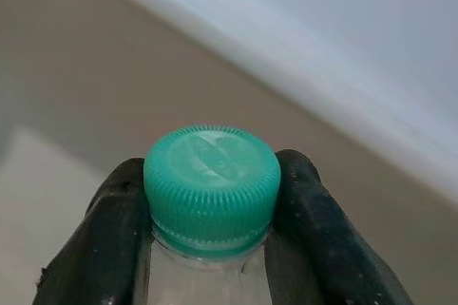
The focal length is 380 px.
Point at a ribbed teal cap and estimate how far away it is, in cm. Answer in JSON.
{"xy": [211, 176], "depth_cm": 7.7}
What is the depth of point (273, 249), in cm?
8.2
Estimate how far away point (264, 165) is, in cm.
8.1
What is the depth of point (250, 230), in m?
0.078
